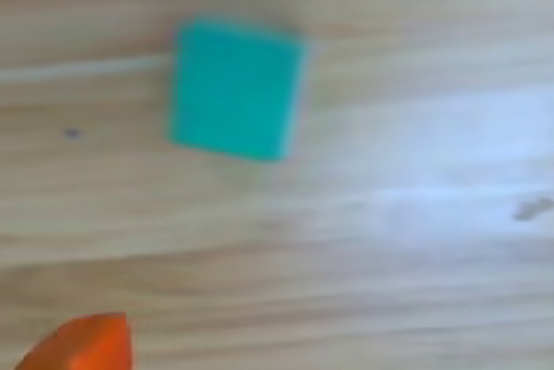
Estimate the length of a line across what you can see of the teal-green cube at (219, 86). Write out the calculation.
Physical span ≈ 4.2 cm
Edge pixels: (171, 80), (298, 98)
Span in the image = √((298 - 171)² + (98 - 80)²) = 128 px
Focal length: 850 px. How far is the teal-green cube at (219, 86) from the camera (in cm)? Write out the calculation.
Distance from the camera = focal length · physical span / span in the image = 850 · 4.2 / 128 = 27.9 cm
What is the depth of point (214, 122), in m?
0.282
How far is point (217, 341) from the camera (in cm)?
35.8
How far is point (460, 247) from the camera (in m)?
0.341
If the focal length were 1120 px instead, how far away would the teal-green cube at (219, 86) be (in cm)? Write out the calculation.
Distance from the camera = focal length · physical span / span in the image = 1120 · 4.2 / 128 = 36.8 cm
